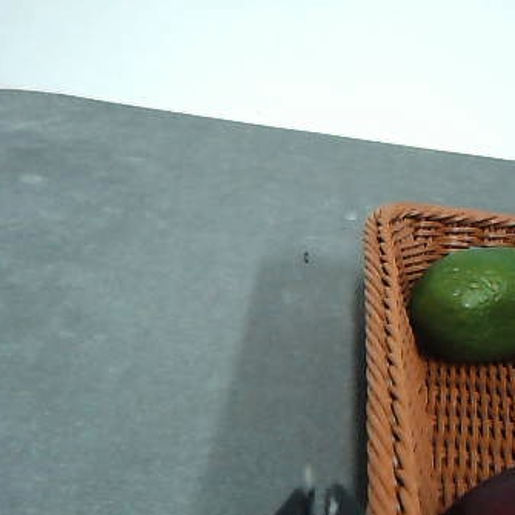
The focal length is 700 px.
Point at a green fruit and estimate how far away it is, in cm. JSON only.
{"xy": [485, 299], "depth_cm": 33.4}
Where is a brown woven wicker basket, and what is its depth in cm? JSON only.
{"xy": [448, 425], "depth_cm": 32.1}
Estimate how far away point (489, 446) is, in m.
0.312
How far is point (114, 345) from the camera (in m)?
0.360
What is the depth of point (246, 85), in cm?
70.0
